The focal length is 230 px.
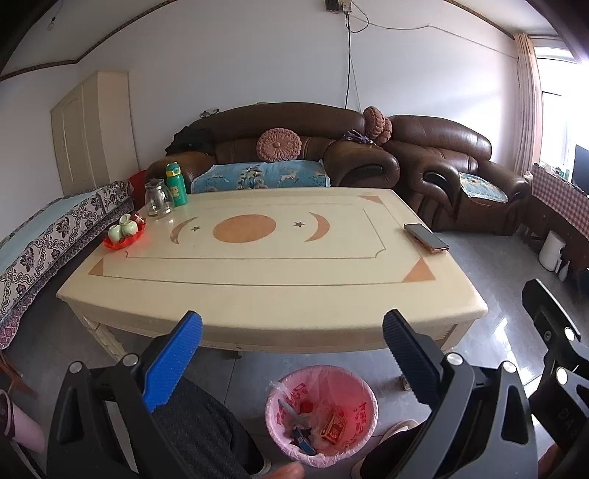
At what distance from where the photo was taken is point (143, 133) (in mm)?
2054

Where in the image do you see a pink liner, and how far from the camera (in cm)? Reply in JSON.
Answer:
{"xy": [321, 413], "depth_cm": 54.4}

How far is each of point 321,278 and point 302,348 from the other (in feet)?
0.547

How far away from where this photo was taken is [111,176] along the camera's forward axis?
73.16 inches

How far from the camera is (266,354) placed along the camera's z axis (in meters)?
0.832

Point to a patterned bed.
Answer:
(41, 236)

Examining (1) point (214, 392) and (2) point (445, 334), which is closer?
(2) point (445, 334)

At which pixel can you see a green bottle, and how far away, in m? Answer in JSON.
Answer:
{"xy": [175, 184], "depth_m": 0.894}

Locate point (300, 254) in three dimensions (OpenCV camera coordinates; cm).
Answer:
(2.2, 1.5, 59.9)

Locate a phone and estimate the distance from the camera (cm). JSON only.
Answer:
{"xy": [426, 238], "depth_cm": 60.9}

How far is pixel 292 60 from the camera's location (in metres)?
1.613

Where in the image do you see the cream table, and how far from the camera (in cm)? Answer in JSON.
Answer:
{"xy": [280, 295], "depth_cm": 47.3}

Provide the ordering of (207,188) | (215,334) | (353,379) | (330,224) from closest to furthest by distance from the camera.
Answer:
(215,334) < (353,379) < (330,224) < (207,188)

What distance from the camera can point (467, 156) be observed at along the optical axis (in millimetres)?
1648

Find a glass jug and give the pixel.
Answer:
(158, 199)

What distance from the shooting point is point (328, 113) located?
170.0 centimetres

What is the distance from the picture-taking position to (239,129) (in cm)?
178.2

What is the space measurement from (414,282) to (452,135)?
6.900 feet

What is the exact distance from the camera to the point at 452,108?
5.363 feet

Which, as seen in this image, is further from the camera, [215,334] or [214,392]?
[214,392]

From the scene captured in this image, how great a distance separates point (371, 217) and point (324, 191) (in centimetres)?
31.3

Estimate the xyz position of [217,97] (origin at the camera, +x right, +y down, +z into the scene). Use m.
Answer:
(-0.759, -1.534, 1.844)

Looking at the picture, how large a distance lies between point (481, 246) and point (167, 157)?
8.670ft
